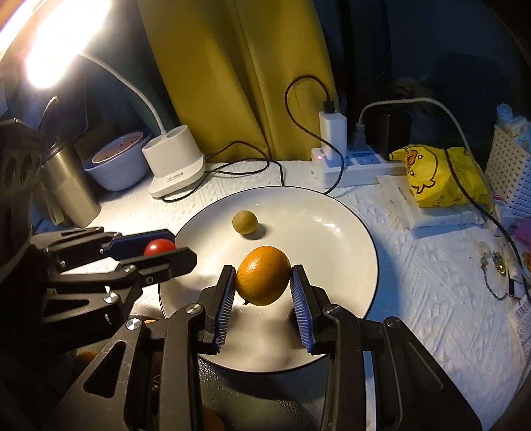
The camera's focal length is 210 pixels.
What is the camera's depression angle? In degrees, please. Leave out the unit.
41
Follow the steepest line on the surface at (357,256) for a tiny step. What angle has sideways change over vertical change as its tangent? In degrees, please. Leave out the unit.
50
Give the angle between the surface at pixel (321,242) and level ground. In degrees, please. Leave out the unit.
17
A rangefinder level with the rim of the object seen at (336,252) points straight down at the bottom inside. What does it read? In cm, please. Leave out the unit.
2.4
